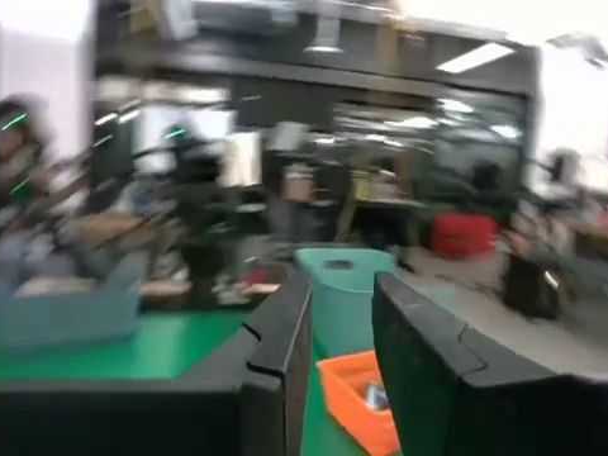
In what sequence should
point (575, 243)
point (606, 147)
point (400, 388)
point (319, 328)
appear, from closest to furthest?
1. point (400, 388)
2. point (319, 328)
3. point (575, 243)
4. point (606, 147)

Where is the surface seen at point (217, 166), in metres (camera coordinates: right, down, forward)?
(-0.137, -0.098, 0.658)

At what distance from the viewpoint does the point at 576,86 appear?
12.594ft

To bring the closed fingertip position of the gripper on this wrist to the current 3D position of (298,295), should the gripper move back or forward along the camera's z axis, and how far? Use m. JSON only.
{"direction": "back", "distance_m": 0.019}

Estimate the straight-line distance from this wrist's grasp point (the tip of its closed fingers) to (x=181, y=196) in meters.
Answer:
0.542

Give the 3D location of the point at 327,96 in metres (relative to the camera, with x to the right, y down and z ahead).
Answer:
(0.225, -1.249, 3.915)

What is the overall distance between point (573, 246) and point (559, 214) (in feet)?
1.053

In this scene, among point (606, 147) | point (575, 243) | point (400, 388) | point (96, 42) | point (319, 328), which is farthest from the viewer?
point (606, 147)

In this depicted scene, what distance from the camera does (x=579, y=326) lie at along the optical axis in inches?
117.73

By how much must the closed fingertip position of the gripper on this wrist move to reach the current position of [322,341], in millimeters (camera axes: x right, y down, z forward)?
(15, 147, 493)

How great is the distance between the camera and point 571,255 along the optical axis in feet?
10.266

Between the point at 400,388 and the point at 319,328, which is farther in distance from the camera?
the point at 319,328

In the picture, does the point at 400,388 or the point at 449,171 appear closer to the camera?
the point at 400,388

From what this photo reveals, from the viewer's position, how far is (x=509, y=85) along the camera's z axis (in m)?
4.083

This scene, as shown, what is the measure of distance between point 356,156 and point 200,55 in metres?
1.706

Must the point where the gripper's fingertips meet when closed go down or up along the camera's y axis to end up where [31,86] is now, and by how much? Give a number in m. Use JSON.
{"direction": "up", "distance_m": 1.107}

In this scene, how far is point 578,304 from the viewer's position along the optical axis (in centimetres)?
338.4

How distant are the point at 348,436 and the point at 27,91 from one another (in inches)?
146.84

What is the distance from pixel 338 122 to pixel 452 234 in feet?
5.313

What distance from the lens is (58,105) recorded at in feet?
10.638

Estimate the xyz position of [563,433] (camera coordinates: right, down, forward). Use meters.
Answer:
(0.026, 0.021, 0.041)

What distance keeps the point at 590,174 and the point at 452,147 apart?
1.214 meters

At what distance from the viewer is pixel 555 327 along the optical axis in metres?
2.941

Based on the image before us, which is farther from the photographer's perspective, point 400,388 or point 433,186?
point 433,186

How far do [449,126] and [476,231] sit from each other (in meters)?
1.101

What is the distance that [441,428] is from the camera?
67 mm

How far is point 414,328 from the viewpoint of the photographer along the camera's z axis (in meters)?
0.076
